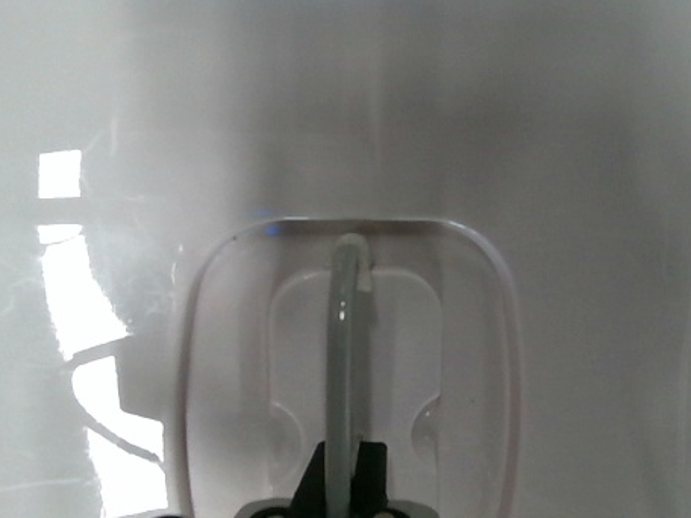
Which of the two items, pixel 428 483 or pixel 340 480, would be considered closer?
pixel 340 480

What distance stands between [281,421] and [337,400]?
20mm

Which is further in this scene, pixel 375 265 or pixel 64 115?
pixel 375 265

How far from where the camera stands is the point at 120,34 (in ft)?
0.487

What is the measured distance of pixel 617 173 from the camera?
17.3 cm

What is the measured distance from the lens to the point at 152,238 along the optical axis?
161 millimetres

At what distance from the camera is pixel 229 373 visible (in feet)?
0.544

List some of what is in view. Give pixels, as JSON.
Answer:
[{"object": "clear handle", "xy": [344, 324]}]

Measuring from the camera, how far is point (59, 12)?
144 mm

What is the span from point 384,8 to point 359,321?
0.086 m

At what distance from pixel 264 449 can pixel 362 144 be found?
90 mm

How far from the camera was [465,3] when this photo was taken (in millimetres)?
154

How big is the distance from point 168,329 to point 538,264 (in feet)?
0.352

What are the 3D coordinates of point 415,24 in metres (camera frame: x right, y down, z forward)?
(0.019, -0.062, 0.155)

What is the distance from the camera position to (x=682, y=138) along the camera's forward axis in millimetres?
180

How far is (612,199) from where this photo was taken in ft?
0.571

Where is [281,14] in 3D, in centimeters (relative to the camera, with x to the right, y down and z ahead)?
(-1.7, -6.4, 15.3)

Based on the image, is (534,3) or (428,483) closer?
(534,3)
